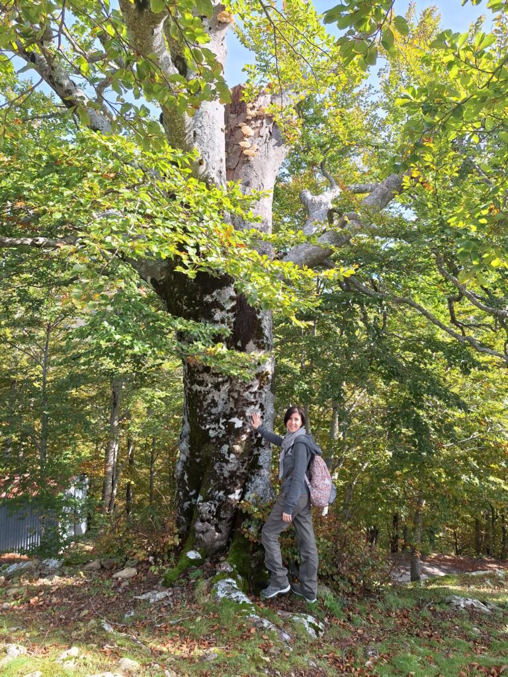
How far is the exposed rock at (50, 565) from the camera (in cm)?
602.3
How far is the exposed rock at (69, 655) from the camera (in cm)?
307.6
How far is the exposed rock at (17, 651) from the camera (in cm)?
300.4
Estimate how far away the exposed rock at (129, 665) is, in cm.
301.0
